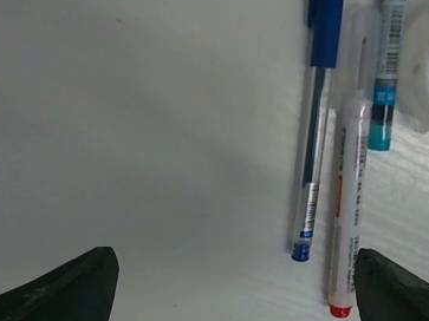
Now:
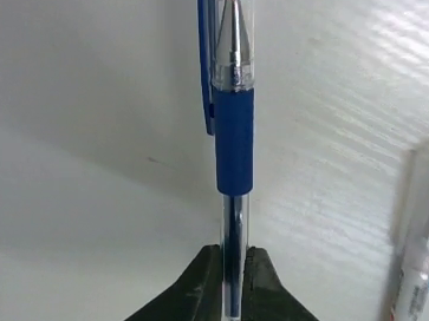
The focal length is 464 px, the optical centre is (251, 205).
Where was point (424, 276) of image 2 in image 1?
[362, 124]
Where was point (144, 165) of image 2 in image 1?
[118, 24]
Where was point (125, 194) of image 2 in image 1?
[100, 53]
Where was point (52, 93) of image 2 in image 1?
out of view
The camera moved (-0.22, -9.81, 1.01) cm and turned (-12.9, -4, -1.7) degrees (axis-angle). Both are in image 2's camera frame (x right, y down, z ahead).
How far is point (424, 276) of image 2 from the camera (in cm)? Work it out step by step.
In image 1: (362, 124)
Lens distortion: small
With the camera's turn undone = (362, 124) rotated by (12.9, 4, 1.7) degrees = (410, 11)
Disparity in y = 11 − 276 = -265 px
Pixels from centre = 11 − 205 = -194 px
Depth = (focal length × move down − pixels from centre × move ahead) / disparity = (464 × (-9.81) − (-194) × 1.01) / (-265) = (-4551.84 − (-195.94)) / (-265) = -4355.9 / (-265) = 16.4 cm
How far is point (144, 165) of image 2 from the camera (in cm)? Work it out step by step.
In image 1: (118, 24)
Lens distortion: small
With the camera's turn undone = (118, 24) rotated by (12.9, 4, 1.7) degrees = (146, -110)
Disparity in y = -110 − 165 = -275 px
Pixels from centre = -110 − 205 = -315 px
Depth = (focal length × move down − pixels from centre × move ahead) / disparity = (464 × (-9.81) − (-315) × 1.01) / (-275) = (-4551.84 − (-318.15)) / (-275) = -4233.69 / (-275) = 15.4 cm
